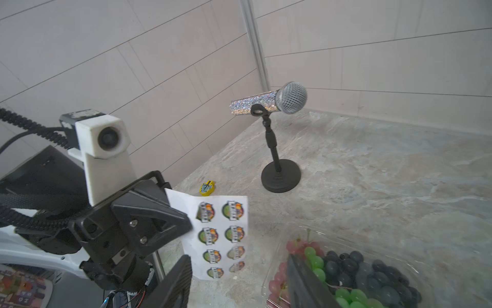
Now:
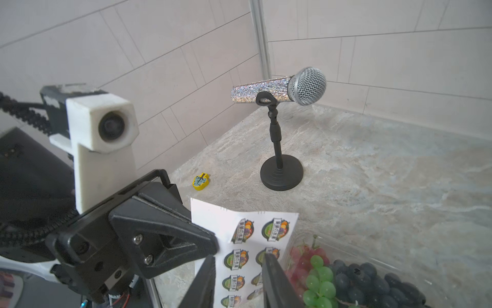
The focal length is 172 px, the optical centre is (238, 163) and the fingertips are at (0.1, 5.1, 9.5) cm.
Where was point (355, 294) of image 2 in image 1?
[343, 278]
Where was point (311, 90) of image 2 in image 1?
[294, 101]
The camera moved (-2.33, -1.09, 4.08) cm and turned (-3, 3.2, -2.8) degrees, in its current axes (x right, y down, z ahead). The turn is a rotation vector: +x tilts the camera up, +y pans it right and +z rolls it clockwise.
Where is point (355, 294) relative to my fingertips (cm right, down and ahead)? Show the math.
Match in image 1: (343, 278)
Lens distortion: small
Corrected for the turn = (343, 278) rotated by (3, -3.2, 2.8) degrees = (322, 267)
Parallax in x = 322 - 355 = -33 px
Pixels from centre = 322 - 238 = 84 px
Depth = (focal length × move right - pixels from centre × move ahead) / parallax = (172 × (-2.33) - 84 × 4.08) / (-33) = (-400.76 - 342.72) / (-33) = -743.48 / (-33) = 22.5 cm
Right of the camera ≈ 15.4 cm
Down from the camera ≈ 15.9 cm
From the fingertips = (right, down, depth) - fingertips = (15.4, 15.9, 22.5) - (0.1, 5.1, 9.5) = (15.3, 10.8, 13.0) cm
Would closing now pinch that exact spot? no
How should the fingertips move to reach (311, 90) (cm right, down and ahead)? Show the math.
Match in image 1: (294, 101)
Lens distortion: small
Corrected for the turn = (294, 101) rotated by (3, -3.2, 2.8) degrees = (288, 94)
Parallax in x = 288 - 311 = -23 px
Pixels from centre = 288 - 238 = 50 px
Depth = (focal length × move right - pixels from centre × move ahead) / parallax = (172 × (-2.33) - 50 × 4.08) / (-23) = (-400.76 - 204) / (-23) = -604.76 / (-23) = 26.3 cm
Right of the camera ≈ 11.2 cm
Down from the camera ≈ -10.4 cm
From the fingertips = (right, down, depth) - fingertips = (11.2, -10.4, 26.3) - (0.1, 5.1, 9.5) = (11.1, -15.5, 16.8) cm
Would closing now pinch that exact spot? no
